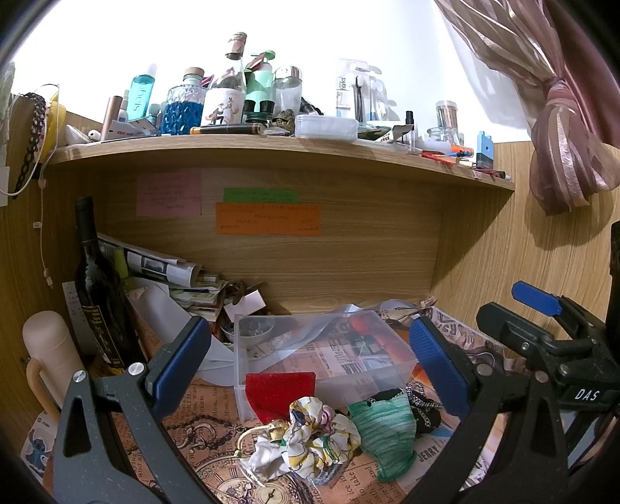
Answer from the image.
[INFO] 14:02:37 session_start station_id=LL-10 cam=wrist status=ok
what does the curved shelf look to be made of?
Wood or wood-look board
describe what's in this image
A cluttered wooden corner desk with a shelf of bottles and toiletries above, and a clear plastic bin, fabric items, papers and a dark bottle below, with black and blue gripper parts in the foreground.
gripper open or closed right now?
Open
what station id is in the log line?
The station id is LL-10.
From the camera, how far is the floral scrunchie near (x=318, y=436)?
18.3 cm.
